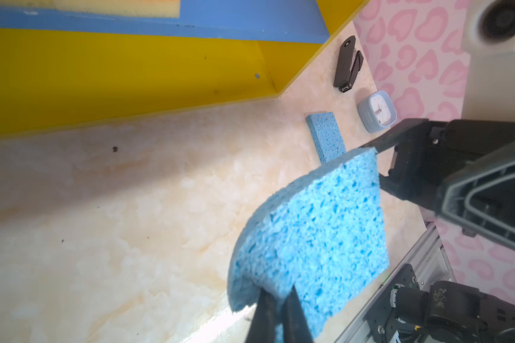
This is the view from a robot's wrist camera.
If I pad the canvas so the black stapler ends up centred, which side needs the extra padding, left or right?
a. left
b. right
b
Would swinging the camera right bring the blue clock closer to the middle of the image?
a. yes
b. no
a
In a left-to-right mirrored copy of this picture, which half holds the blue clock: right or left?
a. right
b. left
b
